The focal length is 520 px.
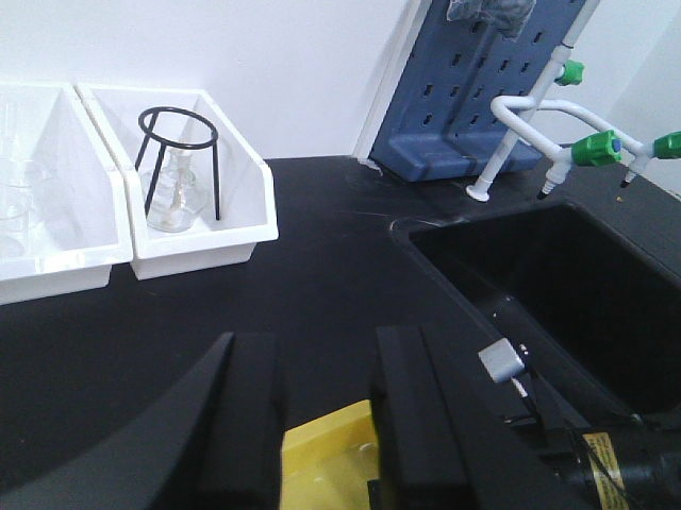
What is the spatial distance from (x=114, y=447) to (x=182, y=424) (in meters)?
0.010

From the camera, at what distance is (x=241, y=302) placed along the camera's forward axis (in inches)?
22.67

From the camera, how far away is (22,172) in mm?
602

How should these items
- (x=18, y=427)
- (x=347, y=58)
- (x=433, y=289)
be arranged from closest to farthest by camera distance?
(x=18, y=427), (x=433, y=289), (x=347, y=58)

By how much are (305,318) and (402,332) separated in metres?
0.472

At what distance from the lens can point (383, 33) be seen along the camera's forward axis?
810 millimetres

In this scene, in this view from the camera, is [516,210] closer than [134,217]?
No

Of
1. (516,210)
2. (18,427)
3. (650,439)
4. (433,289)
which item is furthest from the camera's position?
(516,210)

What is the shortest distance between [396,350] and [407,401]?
0.78 inches

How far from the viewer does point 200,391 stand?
0.092 m

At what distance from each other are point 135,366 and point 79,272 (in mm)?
104

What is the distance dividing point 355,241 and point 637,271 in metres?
0.607

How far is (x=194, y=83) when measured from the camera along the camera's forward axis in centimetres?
68.7

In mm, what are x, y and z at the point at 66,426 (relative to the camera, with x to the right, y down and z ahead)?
(-206, 151, 414)

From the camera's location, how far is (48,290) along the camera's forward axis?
0.494 m

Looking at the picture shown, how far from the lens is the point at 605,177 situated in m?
1.284

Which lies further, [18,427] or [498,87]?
[498,87]

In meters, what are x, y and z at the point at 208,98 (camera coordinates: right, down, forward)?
(-0.159, -0.176, 0.683)

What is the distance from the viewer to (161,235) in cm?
60.3

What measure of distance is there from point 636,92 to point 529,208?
2.132ft

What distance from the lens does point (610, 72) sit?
1309 mm

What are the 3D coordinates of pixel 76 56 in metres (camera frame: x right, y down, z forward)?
(-0.281, -0.196, 0.585)

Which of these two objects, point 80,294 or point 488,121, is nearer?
point 80,294
